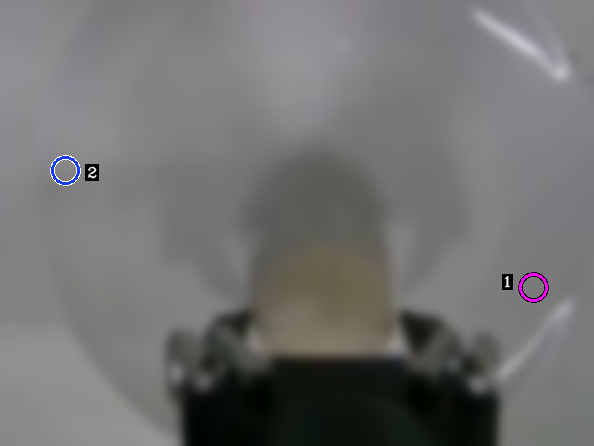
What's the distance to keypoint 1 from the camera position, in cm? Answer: Around 24.8 centimetres
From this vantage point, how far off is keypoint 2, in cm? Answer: Around 22.2 centimetres
